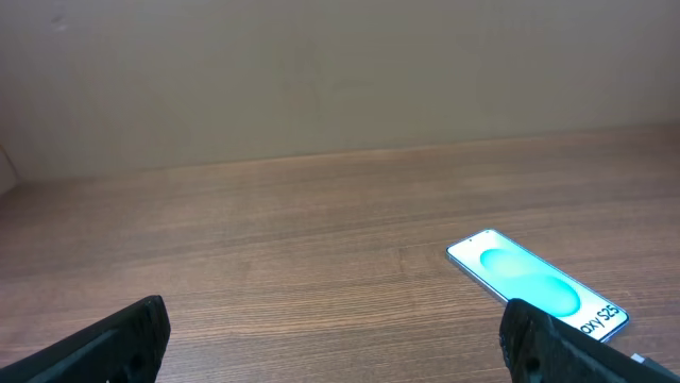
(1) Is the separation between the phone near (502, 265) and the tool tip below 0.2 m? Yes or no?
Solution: no
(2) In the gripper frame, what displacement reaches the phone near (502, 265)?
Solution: right: 0.160 m; down: 0.142 m; forward: 0.203 m
